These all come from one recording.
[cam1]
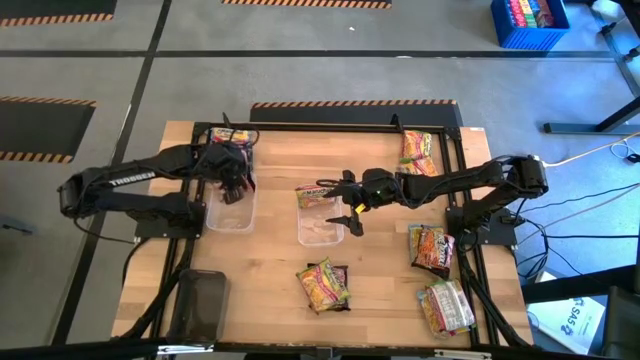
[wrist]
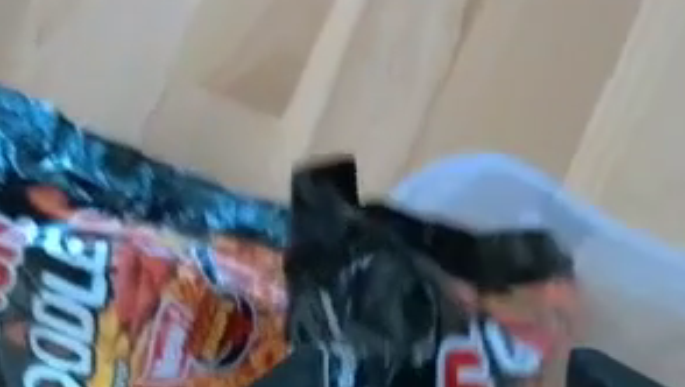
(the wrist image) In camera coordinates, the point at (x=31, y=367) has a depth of 20.5 centimeters.
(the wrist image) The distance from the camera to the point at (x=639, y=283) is 21.8 centimeters.
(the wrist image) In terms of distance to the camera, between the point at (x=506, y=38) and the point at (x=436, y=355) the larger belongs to the point at (x=506, y=38).
